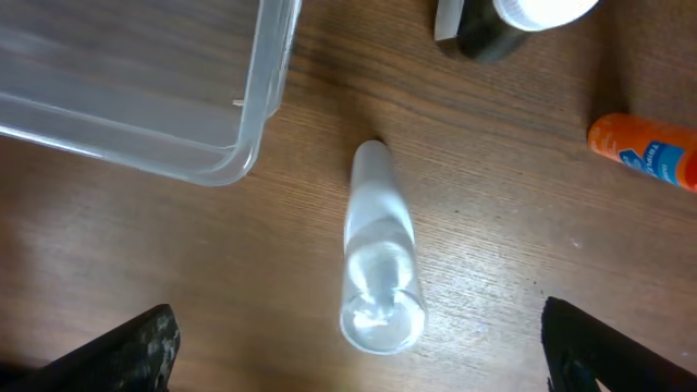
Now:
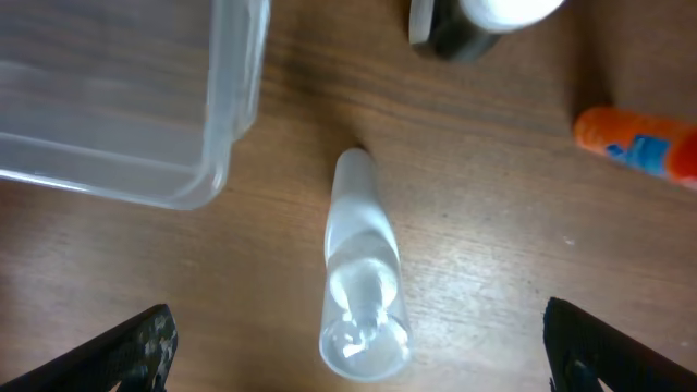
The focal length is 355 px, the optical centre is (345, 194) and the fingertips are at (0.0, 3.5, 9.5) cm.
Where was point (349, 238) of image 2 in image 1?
[368, 223]
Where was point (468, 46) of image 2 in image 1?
[493, 46]
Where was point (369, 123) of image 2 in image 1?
[389, 117]
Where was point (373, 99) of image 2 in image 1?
[394, 94]
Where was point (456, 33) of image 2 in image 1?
[483, 32]
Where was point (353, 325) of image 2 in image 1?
[371, 302]
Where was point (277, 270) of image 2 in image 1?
[288, 255]
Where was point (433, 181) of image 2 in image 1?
[448, 177]
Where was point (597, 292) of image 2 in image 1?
[602, 296]
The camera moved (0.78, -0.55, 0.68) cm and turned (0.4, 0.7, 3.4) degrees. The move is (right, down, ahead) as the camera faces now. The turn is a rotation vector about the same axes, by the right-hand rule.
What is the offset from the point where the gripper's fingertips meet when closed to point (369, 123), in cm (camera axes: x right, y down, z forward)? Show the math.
Match in image 1: (389, 117)
Lens distortion: small
With the camera's turn undone = (389, 117) rotated by (-0.4, -0.7, -3.4) degrees = (380, 117)
Shift in x = 380 - 369 = 11 px
Pixels from centre = 380 - 345 = 35 px
Depth = (focal length * move right - pixels from centre * move ahead) / shift = (355 * 0.78 - 35 * 0.68) / 11 = (276.9 - 23.8) / 11 = 253.1 / 11 = 23.0 cm
Right of the camera = (x - centre x) * depth / focal length = (369 - 345) * 23.0 / 355 = 1.6 cm
Down from the camera = (y - centre y) * depth / focal length = (123 - 194) * 23.0 / 355 = -4.6 cm
Offset = (right, down, depth) - fingertips = (1.6, -4.6, 23.0) - (0.0, 3.5, 9.5) = (1.6, -8.1, 13.5) cm
Between the fingers? no
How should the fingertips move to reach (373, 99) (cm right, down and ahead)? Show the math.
Match in image 1: (394, 94)
Lens distortion: small
With the camera's turn undone = (394, 94) rotated by (-0.4, -0.7, -3.4) degrees = (384, 94)
Shift in x = 384 - 373 = 11 px
Pixels from centre = 384 - 345 = 39 px
Depth = (focal length * move right - pixels from centre * move ahead) / shift = (355 * 0.78 - 39 * 0.68) / 11 = (276.9 - 26.52) / 11 = 250.38 / 11 = 22.8 cm
Right of the camera = (x - centre x) * depth / focal length = (373 - 345) * 22.8 / 355 = 1.8 cm
Down from the camera = (y - centre y) * depth / focal length = (99 - 194) * 22.8 / 355 = -6.1 cm
Offset = (right, down, depth) - fingertips = (1.8, -6.1, 22.8) - (0.0, 3.5, 9.5) = (1.8, -9.6, 13.3) cm
Between the fingers? no
